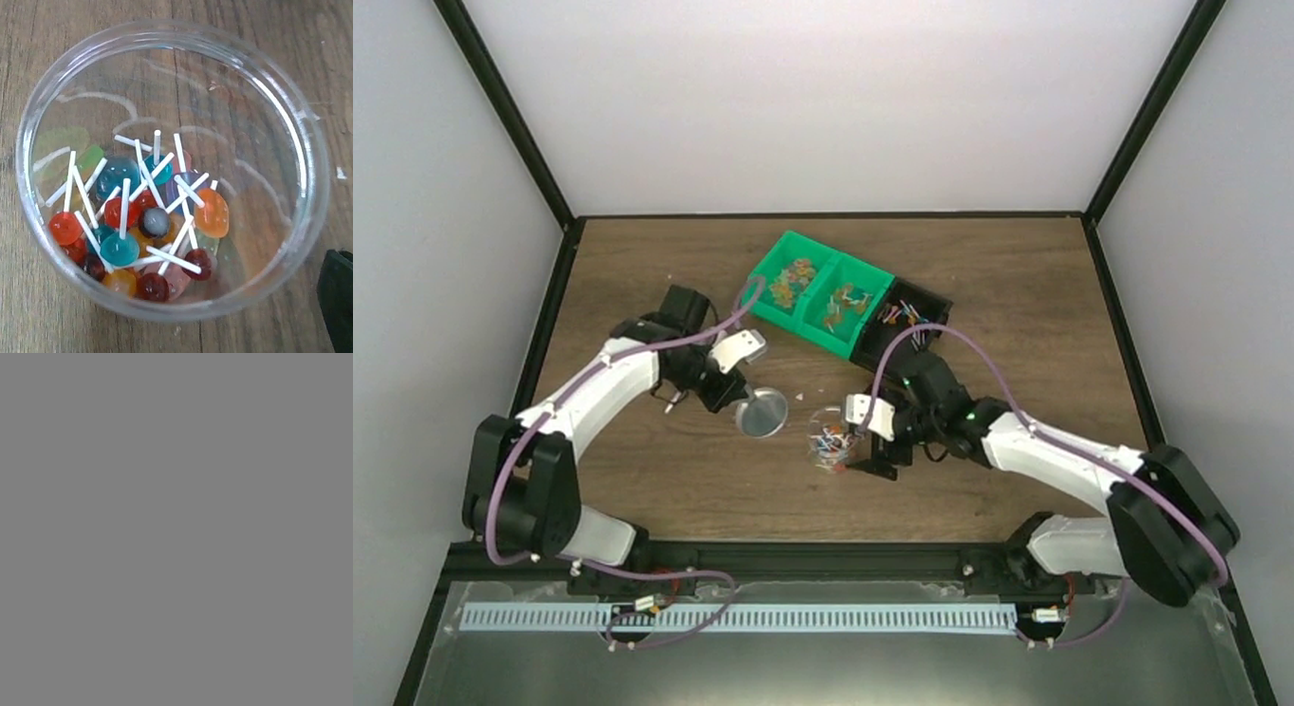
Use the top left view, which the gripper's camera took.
### Is the candies near (136, 216) on the gripper's line, within 0.012 m? (yes/no)
No

### how far is the candies near (136, 216) in front of gripper along the direction its pointing
Use m.
About 0.059 m

